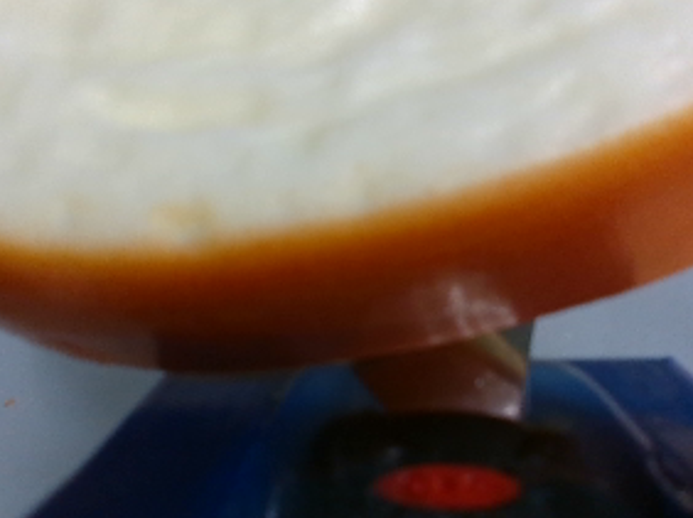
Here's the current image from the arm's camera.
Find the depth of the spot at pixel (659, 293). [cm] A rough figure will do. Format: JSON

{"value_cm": 15}

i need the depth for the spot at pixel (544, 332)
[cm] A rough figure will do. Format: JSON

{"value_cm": 15}

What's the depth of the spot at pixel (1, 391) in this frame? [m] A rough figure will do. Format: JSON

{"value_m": 0.16}

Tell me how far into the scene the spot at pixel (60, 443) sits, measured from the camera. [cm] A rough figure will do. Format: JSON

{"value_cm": 15}

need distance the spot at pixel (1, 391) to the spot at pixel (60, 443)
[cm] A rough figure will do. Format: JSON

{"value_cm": 2}

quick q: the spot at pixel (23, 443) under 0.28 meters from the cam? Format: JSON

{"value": true}

